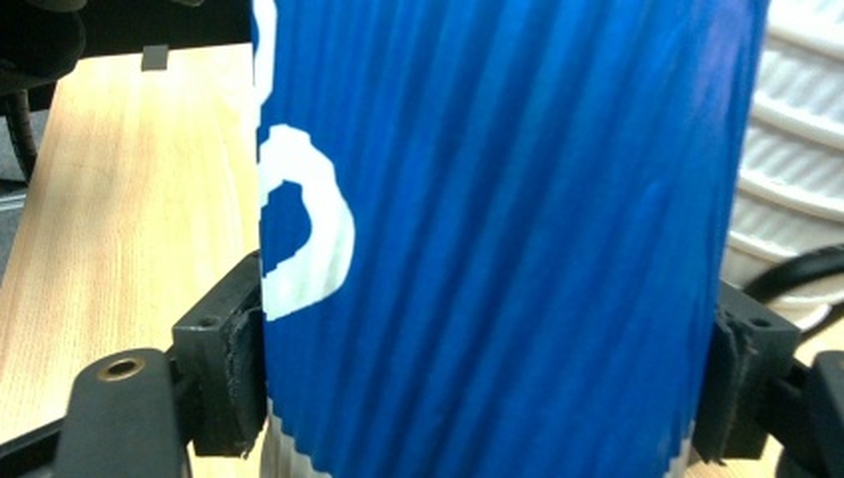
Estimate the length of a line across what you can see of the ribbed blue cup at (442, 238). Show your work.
Real size ≈ 5.9 cm
Edge pixels: (261, 238), (723, 238)
Apparent size = 723 − 261 = 462 px
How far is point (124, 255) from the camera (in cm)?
23.3
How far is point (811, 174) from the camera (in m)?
0.089
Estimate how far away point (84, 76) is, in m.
0.359
